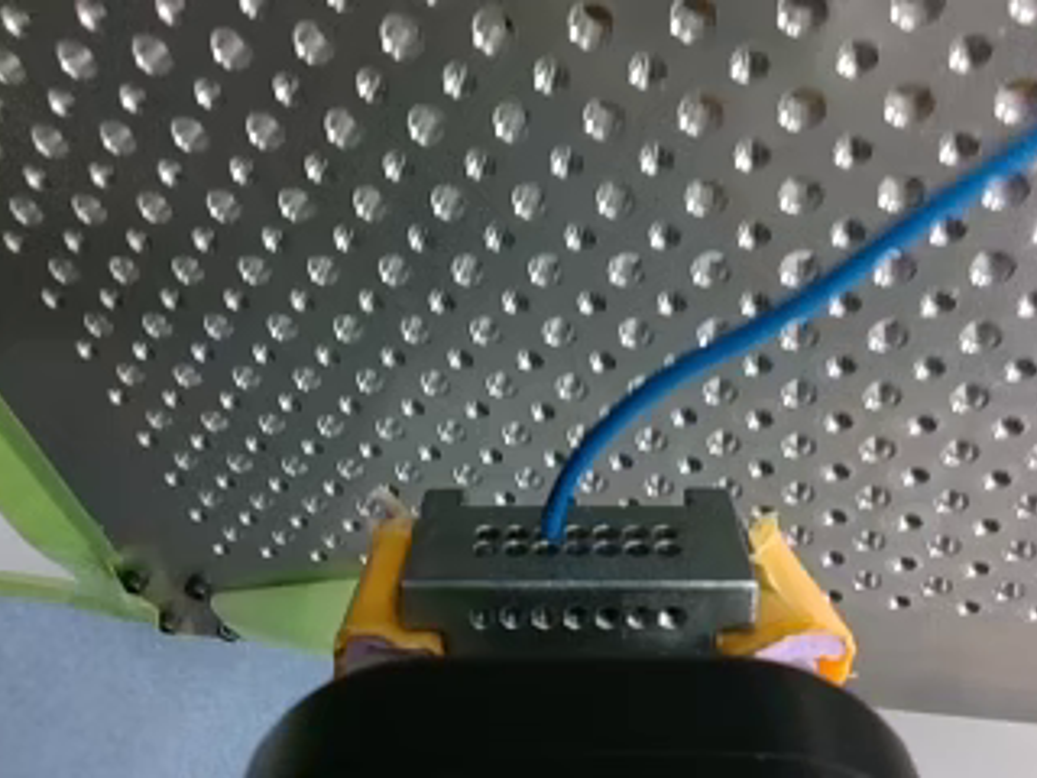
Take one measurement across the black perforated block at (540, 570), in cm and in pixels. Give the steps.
Real span ≈ 4.2 cm
Endpoints: (403, 570), (753, 570)
Apparent span = 753 - 403 = 350 px
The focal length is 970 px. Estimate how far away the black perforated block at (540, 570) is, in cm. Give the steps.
Distance = focal length × real span / apparent span = 970 × 4.2 / 350 = 11.6 cm
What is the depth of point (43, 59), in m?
0.229
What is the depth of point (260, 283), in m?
0.268
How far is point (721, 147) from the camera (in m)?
0.208
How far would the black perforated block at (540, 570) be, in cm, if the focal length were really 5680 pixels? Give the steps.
Distance = focal length × real span / apparent span = 5680 × 4.2 / 350 = 68.2 cm
